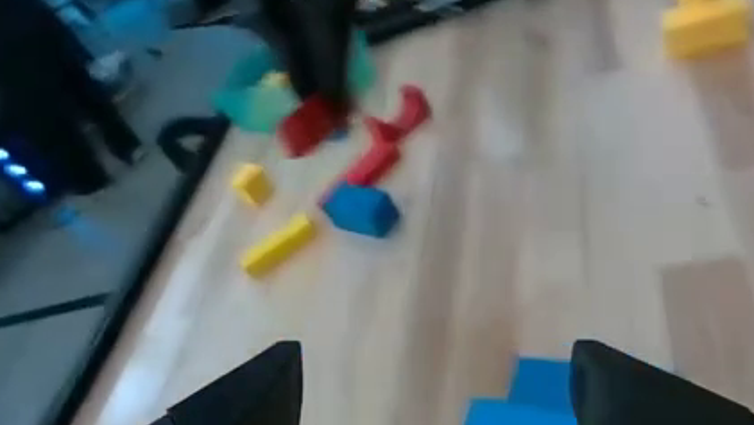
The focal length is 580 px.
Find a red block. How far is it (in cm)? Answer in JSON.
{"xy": [307, 126], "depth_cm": 35.7}
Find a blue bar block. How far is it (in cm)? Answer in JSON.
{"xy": [541, 375], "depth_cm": 33.1}
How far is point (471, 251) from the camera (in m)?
0.44
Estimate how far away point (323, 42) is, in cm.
34.0
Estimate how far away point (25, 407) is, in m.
2.05
